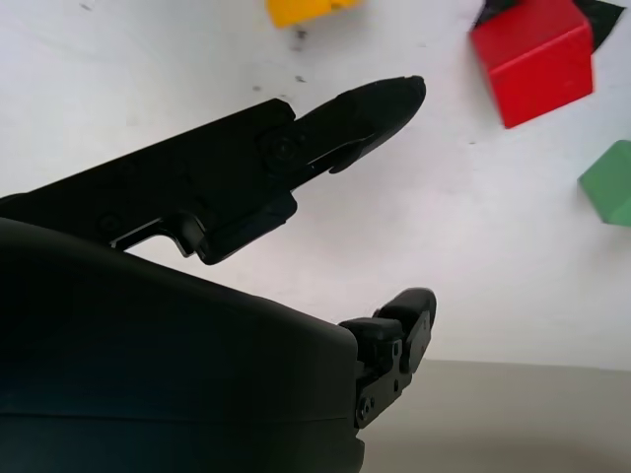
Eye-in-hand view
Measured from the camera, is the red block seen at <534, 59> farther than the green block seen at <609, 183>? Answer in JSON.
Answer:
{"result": false}
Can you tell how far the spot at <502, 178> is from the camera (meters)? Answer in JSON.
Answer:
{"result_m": 0.335}
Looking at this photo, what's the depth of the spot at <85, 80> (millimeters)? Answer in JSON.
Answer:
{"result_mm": 256}
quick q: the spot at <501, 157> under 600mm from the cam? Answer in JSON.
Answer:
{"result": true}
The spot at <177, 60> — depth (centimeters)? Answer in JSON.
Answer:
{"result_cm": 24.7}
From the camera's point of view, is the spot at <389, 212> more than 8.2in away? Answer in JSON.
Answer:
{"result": true}
